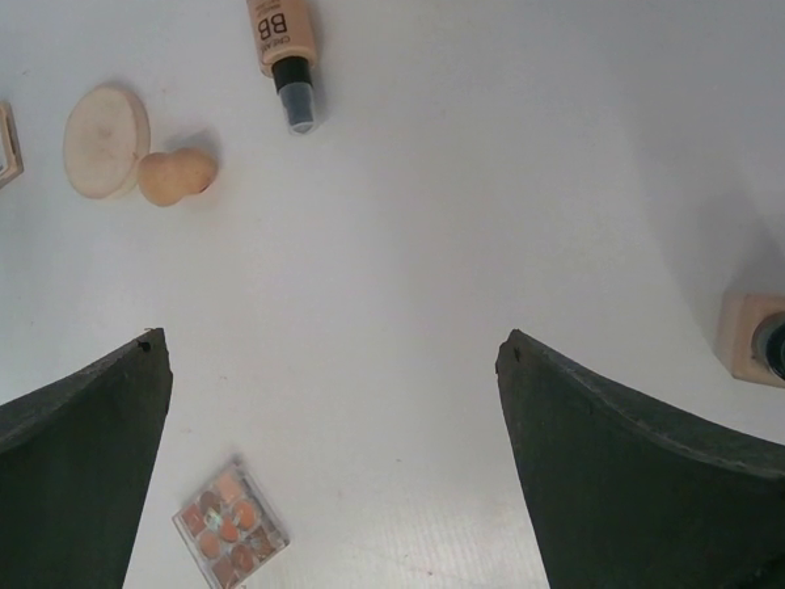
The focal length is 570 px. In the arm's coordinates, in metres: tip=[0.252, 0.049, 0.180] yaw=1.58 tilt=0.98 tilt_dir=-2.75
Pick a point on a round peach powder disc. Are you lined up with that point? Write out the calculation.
Round peach powder disc: at (109, 123)
Where the gripper would land if it went straight down: (497, 303)
Gap right in the picture ~ -0.299 m
Gap up in the picture ~ 0.131 m
Picture right, in the arm's axes = (cos(yaw), sin(yaw)) = (cos(1.58), sin(1.58)) = (-0.009, 1.000)
Picture up, in the arm's axes = (-sin(yaw), cos(yaw)) = (-1.000, -0.009)
Move = gap right * picture right + gap up * picture up = -0.299 * (-0.009, 1.000) + 0.131 * (-1.000, -0.009) = (-0.128, -0.300) m
Goal = tip + move = (0.252, 0.049) + (-0.128, -0.300) = (0.124, -0.251) m
Distance to move = sqrt((-0.128)**2 + (-0.300)**2) = 0.326 m
Lined up (within 0.02 m)? 0.326 >= 0.02, so no
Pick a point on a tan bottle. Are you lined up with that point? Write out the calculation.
Tan bottle: at (279, 19)
Where the gripper would land if it went straight down: (497, 303)
Gap right in the picture ~ -0.122 m
Gap up in the picture ~ 0.168 m
Picture right, in the arm's axes = (cos(yaw), sin(yaw)) = (cos(1.58), sin(1.58)) = (-0.009, 1.000)
Picture up, in the arm's axes = (-sin(yaw), cos(yaw)) = (-1.000, -0.009)
Move = gap right * picture right + gap up * picture up = -0.122 * (-0.009, 1.000) + 0.168 * (-1.000, -0.009) = (-0.167, -0.124) m
Goal = tip + move = (0.252, 0.049) + (-0.167, -0.124) = (0.085, -0.075) m
Distance to move = sqrt((-0.167)**2 + (-0.124)**2) = 0.208 m
Lined up (within 0.02 m)? 0.208 >= 0.02, so no
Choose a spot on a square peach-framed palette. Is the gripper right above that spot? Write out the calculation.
Square peach-framed palette: at (229, 526)
Where the gripper would land if it went straight down: (497, 303)
Gap right in the picture ~ -0.177 m
Gap up in the picture ~ -0.157 m
Picture right, in the arm's axes = (cos(yaw), sin(yaw)) = (cos(1.58), sin(1.58)) = (-0.009, 1.000)
Picture up, in the arm's axes = (-sin(yaw), cos(yaw)) = (-1.000, -0.009)
Move = gap right * picture right + gap up * picture up = -0.177 * (-0.009, 1.000) + (-0.157) * (-1.000, -0.009) = (0.159, -0.176) m
Goal = tip + move = (0.252, 0.049) + (0.159, -0.176) = (0.411, -0.127) m
Distance to move = sqrt(0.159**2 + (-0.176)**2) = 0.237 m
Lined up (within 0.02 m)? 0.237 >= 0.02, so no
